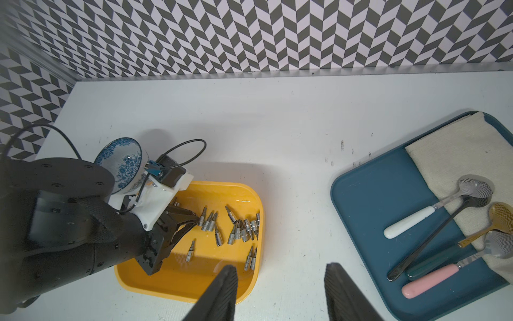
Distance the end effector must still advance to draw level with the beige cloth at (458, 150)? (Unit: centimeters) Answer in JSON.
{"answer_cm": 22.4}

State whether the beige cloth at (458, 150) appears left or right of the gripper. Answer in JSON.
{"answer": "right"}

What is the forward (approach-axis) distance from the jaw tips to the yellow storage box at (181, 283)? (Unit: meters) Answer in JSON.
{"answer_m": 0.123}

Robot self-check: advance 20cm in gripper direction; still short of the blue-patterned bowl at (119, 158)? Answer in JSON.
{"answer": true}

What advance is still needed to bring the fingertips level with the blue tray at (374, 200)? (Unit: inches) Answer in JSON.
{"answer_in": 7.7}

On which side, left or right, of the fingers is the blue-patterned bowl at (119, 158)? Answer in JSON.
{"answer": "left"}

